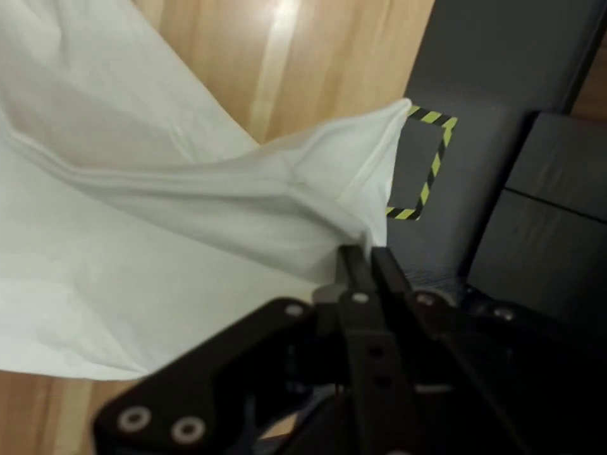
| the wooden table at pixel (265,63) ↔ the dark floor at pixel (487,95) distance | 186.0 centimeters |
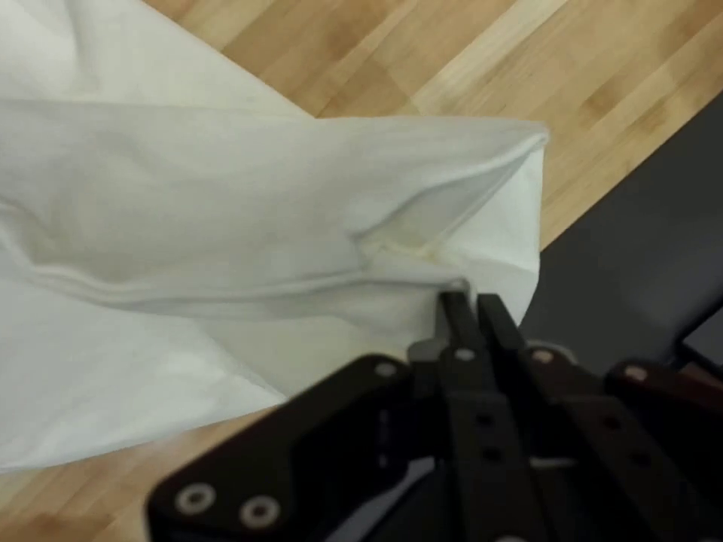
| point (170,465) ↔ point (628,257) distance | 191.1 centimeters |
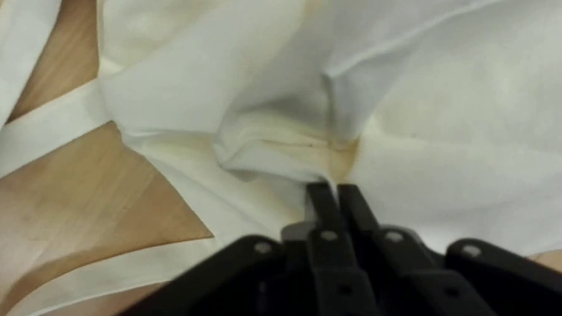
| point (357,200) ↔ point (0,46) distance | 18.8 centimeters |
